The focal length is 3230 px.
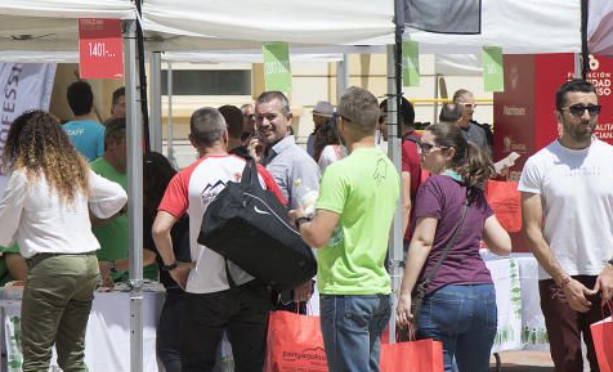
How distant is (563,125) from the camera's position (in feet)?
47.5

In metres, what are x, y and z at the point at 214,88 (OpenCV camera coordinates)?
(-1.45, -1.54, 50.96)

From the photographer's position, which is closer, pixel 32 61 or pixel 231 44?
pixel 231 44

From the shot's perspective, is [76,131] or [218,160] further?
[76,131]

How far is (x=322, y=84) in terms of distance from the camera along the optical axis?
4949 centimetres

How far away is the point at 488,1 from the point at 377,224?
6.26 m

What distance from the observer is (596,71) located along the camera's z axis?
31.5 meters

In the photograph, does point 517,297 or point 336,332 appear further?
point 517,297

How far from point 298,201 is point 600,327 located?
12.9 feet

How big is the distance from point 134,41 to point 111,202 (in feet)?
2.65

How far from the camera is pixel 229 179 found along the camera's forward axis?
15371 mm

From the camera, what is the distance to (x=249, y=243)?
14.9 metres

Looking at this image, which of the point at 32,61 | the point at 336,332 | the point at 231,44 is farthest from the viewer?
the point at 32,61

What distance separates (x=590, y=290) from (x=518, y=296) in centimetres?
750

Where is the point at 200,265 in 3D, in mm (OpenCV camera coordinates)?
(-506, 381, 15411)

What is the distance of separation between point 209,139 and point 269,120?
7.76 feet

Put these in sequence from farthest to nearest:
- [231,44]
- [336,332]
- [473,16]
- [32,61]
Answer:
[32,61] > [231,44] > [473,16] > [336,332]

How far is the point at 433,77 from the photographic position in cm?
4954

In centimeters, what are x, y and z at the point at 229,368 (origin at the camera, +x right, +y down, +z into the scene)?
(-44, 104, 1847)

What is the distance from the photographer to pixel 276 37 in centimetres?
1659

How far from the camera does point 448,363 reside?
18.9 metres

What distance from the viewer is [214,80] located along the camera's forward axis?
51.0 metres

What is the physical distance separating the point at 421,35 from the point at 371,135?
5.76 meters
